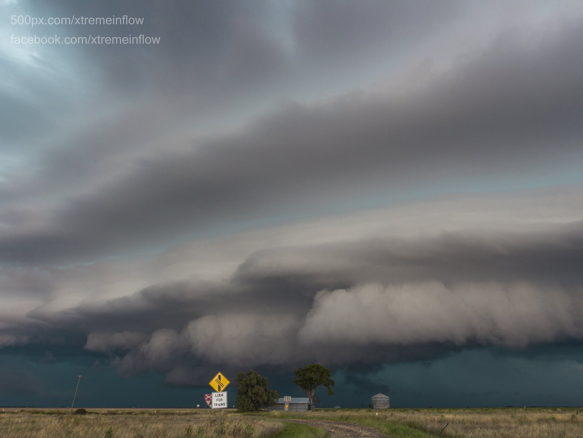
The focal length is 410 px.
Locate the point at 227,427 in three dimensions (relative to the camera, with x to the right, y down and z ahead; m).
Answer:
(-4.24, 14.16, 27.23)

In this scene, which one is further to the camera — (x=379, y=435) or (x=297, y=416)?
(x=297, y=416)

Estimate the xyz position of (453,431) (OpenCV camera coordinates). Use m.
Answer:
(12.53, 16.55, 30.84)

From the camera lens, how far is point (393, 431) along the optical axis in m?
31.7

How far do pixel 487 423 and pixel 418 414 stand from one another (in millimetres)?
20749

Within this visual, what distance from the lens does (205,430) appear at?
25.9 metres

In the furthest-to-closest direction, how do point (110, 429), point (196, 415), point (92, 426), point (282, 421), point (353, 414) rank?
point (196, 415), point (353, 414), point (282, 421), point (92, 426), point (110, 429)

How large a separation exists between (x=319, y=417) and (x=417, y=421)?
25.3 meters

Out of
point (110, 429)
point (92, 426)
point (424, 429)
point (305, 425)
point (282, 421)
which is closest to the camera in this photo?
point (110, 429)

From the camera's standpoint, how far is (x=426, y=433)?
3020 centimetres

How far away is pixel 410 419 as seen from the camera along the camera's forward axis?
145ft

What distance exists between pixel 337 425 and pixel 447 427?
37.5 feet

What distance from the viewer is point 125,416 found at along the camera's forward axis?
66.0m

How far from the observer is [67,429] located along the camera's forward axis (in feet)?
81.7

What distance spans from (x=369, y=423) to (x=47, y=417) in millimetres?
37649

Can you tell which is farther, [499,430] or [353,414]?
[353,414]

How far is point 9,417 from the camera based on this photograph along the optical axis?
53522 millimetres

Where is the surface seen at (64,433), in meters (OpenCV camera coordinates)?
(-12.72, 12.22, 23.04)

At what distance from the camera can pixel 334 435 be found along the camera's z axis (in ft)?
97.8

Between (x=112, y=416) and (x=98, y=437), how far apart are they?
48971 mm

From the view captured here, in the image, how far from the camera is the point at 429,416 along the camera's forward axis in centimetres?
4967

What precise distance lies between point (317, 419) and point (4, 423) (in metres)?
35.0

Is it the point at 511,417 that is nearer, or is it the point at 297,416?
the point at 511,417
